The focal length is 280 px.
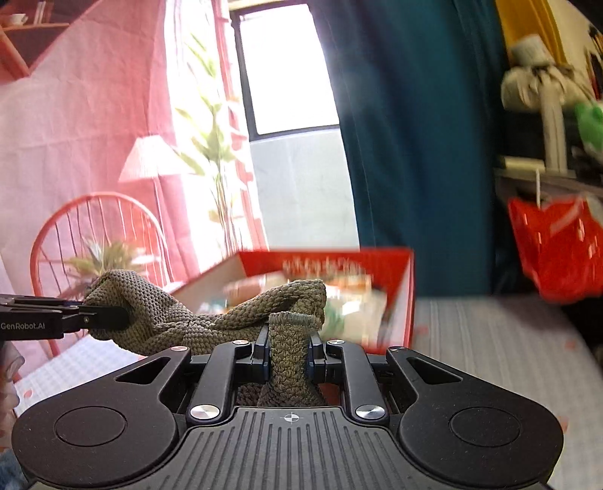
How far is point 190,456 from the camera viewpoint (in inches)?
1.64

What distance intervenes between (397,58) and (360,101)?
0.375 feet

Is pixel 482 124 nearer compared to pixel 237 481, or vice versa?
pixel 237 481

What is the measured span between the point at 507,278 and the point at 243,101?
2.156m

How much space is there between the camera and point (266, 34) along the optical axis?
1.720 meters

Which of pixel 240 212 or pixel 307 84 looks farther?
pixel 307 84

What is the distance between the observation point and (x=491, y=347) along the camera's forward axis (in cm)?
32.2

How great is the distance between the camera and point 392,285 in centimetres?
40.8

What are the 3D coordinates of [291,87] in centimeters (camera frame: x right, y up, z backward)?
(1.2, 137.5, -189.7)

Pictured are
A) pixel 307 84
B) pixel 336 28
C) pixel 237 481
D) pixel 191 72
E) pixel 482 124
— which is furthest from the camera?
pixel 307 84

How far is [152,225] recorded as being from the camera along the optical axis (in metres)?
0.716

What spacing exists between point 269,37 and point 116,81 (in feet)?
5.973

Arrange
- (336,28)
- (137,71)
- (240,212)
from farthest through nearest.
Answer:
1. (240,212)
2. (137,71)
3. (336,28)

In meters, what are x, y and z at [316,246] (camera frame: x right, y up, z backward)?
(0.207, 0.134, -2.206)

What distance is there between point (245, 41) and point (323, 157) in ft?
3.991

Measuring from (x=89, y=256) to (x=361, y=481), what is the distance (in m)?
0.707

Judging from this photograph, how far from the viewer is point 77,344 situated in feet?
1.591

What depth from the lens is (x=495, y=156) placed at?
1.229ft

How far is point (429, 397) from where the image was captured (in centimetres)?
5.8

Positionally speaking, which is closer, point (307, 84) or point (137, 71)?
point (137, 71)

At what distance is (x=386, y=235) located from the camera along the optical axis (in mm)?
526

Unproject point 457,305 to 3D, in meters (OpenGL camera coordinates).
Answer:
(0.315, -0.079, -0.457)

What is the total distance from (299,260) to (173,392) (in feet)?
1.317
